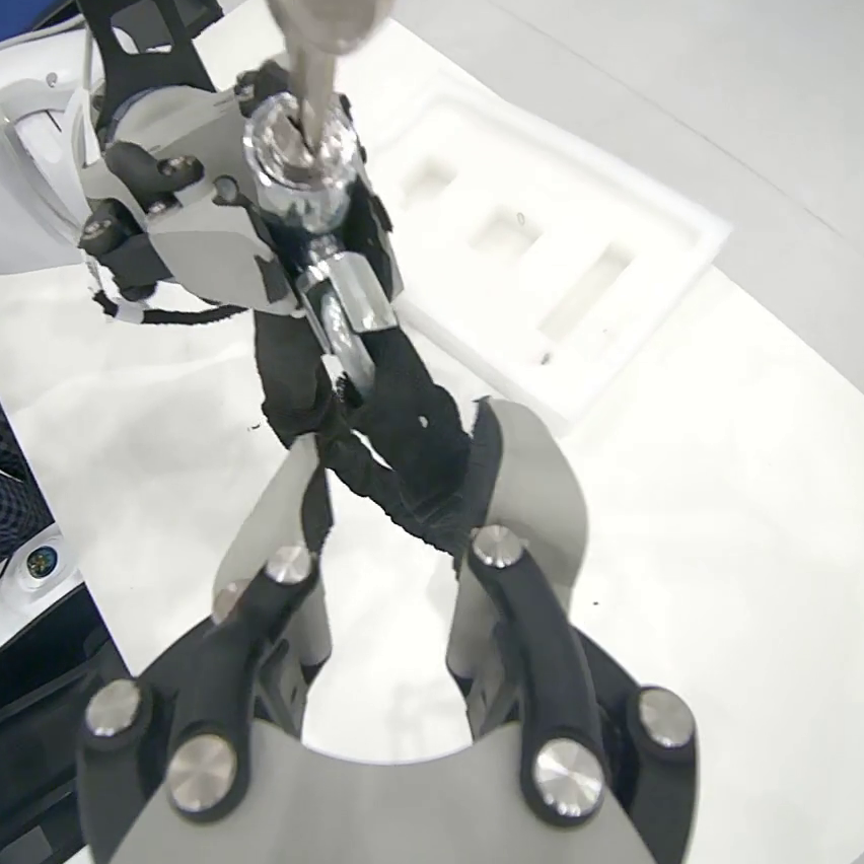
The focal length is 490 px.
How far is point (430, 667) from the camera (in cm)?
36.8
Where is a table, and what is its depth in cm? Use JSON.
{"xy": [788, 492], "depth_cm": 35.2}
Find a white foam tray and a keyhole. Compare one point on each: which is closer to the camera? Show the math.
White foam tray: at (690, 230), depth ≈ 37.4 cm
Keyhole: at (293, 141), depth ≈ 8.3 cm
Comparison: 8.3 < 37.4
Closer to the camera: keyhole
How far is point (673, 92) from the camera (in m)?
1.066
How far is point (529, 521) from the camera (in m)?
0.095
